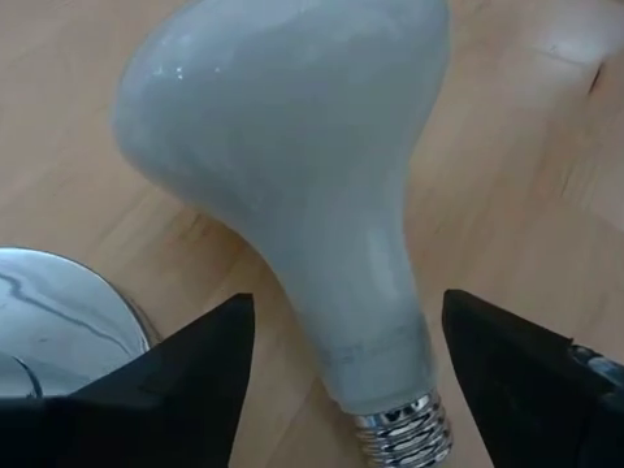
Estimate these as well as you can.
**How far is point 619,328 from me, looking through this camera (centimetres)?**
It's roughly 13.0 cm from the lens.

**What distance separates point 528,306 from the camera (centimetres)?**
13.0 cm or so.

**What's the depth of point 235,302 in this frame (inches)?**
The depth is 3.8 in.

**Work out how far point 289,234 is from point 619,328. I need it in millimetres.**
About 108 mm apart.

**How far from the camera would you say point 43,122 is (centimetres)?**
13.9 cm.

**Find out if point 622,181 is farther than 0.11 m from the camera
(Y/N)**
Y

